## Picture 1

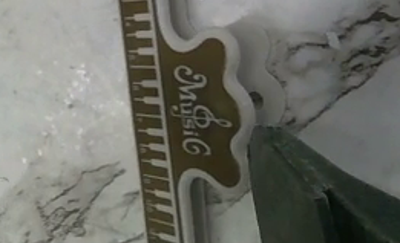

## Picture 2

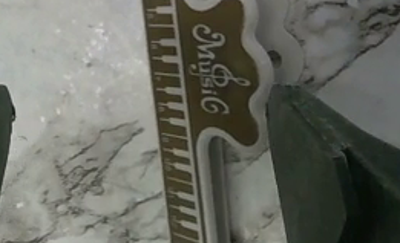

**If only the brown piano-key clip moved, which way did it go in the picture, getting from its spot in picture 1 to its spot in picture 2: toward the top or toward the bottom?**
toward the top

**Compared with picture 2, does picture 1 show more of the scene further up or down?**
up

